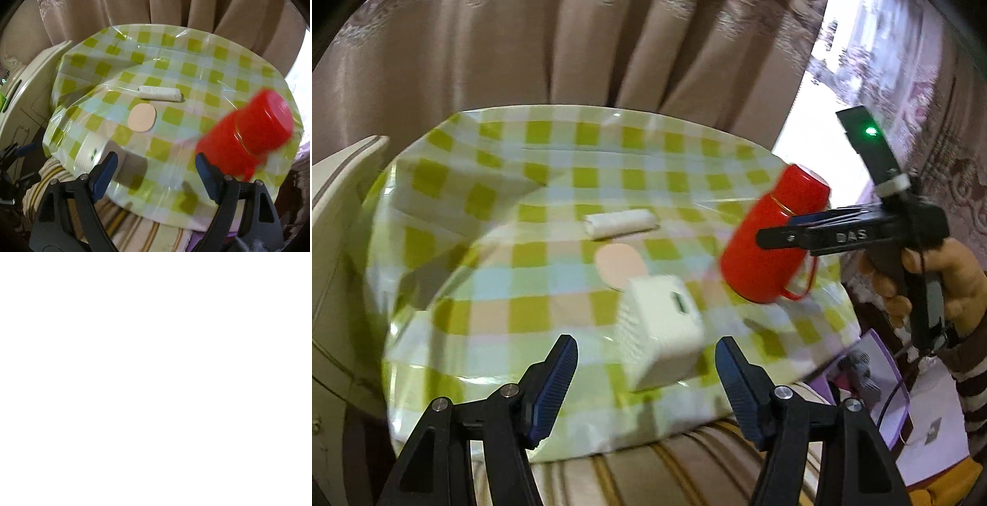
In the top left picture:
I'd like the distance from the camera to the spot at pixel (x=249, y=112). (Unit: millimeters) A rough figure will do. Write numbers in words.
one hundred twenty-eight millimetres
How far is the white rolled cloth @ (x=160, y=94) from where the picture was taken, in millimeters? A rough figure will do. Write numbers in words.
three hundred sixty-one millimetres
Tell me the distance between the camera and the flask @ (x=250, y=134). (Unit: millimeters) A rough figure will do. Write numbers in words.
one hundred twenty-two millimetres
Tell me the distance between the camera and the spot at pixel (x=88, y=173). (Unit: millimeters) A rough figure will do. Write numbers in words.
one hundred seventy-three millimetres
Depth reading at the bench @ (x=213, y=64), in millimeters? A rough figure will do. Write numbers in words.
three hundred ninety-four millimetres
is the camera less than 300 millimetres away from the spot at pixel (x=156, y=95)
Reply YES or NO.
NO
